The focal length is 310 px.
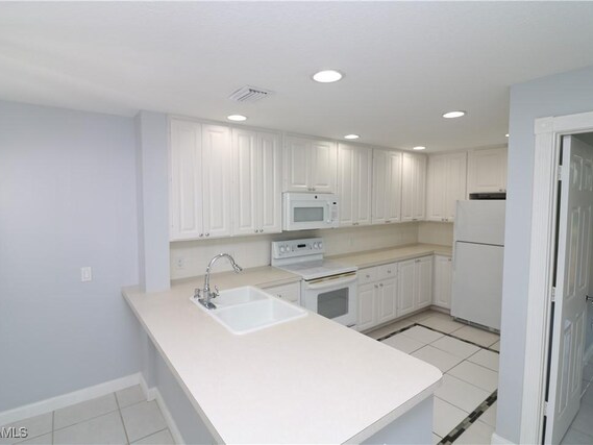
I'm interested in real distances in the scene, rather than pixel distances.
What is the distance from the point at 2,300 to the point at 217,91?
2175mm

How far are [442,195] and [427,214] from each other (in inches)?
14.8

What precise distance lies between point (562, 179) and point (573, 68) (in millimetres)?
595

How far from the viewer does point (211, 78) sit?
181 centimetres

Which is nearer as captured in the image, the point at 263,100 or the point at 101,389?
the point at 263,100

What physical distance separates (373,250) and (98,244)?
3.53 meters

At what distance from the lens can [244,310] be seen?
2.28 metres

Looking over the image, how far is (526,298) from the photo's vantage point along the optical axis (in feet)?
6.32

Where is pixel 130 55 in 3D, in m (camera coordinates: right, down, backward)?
(-0.81, -0.81, -1.50)

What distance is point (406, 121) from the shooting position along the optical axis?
287 cm

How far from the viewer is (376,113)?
2.59 m

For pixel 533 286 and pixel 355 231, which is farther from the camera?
pixel 355 231

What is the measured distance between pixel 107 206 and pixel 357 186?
2814mm

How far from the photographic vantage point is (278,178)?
10.7 feet

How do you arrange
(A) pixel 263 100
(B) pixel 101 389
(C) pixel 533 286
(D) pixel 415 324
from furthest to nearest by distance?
(D) pixel 415 324, (B) pixel 101 389, (A) pixel 263 100, (C) pixel 533 286

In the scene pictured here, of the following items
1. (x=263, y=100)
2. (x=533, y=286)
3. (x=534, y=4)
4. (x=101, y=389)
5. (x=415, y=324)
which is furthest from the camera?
(x=415, y=324)

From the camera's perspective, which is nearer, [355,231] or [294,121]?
[294,121]

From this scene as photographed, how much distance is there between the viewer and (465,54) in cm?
155

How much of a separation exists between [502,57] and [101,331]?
133 inches

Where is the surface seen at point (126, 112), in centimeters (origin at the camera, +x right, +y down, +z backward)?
(-138, -90, -250)

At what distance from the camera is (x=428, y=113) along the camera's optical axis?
2597 millimetres

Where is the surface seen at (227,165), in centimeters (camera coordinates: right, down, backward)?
(-65, -54, -291)

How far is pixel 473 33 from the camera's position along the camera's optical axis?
1.35 metres
